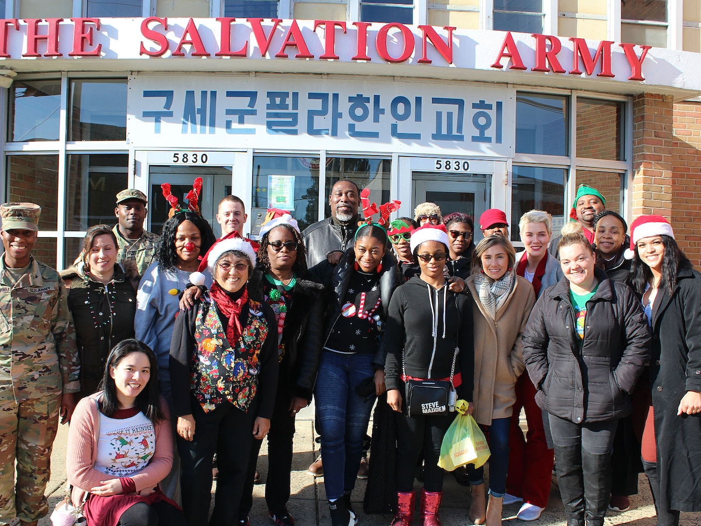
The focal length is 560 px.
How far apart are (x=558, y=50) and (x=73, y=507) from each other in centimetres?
578

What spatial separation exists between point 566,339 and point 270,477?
196 centimetres

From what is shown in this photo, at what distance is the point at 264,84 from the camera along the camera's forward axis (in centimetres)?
601

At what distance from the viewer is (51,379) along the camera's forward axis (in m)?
2.97

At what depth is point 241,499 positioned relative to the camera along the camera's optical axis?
3.26m

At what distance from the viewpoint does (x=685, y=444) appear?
10.1 ft

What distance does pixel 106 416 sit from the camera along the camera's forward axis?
286 centimetres

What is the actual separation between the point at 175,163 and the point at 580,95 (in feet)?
15.2

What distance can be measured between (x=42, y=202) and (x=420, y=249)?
4839 mm

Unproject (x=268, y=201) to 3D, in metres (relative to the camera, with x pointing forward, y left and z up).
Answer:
(6.11, 0.90, 0.67)

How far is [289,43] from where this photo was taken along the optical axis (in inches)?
219

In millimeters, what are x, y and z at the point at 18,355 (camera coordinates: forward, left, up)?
(2891, 1732, -483)

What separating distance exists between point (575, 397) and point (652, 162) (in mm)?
4348

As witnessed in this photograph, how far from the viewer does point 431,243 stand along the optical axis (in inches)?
129

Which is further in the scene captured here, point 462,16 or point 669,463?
point 462,16

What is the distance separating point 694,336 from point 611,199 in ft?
13.0

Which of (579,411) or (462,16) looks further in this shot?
(462,16)

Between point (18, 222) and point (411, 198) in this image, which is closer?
point (18, 222)

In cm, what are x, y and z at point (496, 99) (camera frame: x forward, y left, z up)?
(620, -160, 180)

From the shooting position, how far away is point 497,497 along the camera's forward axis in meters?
3.39

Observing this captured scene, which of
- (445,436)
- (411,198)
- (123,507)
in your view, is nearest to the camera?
(123,507)

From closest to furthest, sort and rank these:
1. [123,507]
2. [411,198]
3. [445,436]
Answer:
[123,507]
[445,436]
[411,198]

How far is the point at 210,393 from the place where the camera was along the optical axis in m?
2.94
